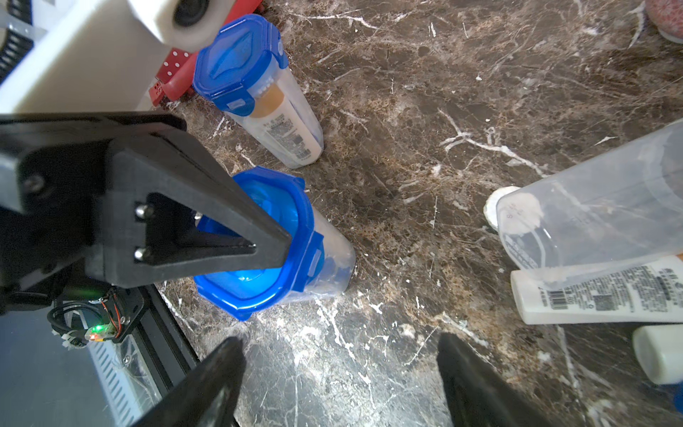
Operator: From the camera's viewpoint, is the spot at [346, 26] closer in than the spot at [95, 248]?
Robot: no
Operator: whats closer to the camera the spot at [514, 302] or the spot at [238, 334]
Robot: spot at [514, 302]
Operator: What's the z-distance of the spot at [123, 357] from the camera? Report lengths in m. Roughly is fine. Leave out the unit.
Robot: 0.33
